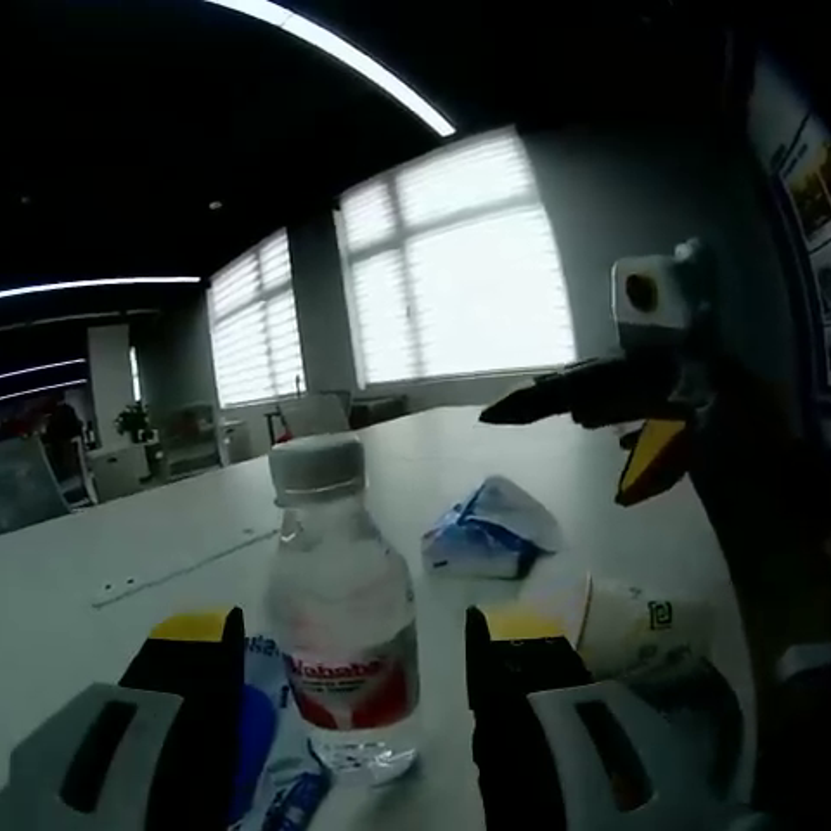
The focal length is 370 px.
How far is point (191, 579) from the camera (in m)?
0.381
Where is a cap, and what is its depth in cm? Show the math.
Pixel: (314, 468)
Edges: (273, 475), (365, 460)
Span in the image = √((365 - 273)² + (475 - 460)²) = 93 px
Actual span ≈ 2.9 cm
Distance from the camera = focal length × actual span / span in the image = 370 × 2.9 / 93 = 11.5 cm
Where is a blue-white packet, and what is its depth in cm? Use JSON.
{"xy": [492, 535], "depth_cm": 32.3}
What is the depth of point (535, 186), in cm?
178.9
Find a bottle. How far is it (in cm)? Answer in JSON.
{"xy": [341, 613], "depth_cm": 10.6}
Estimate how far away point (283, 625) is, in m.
0.111
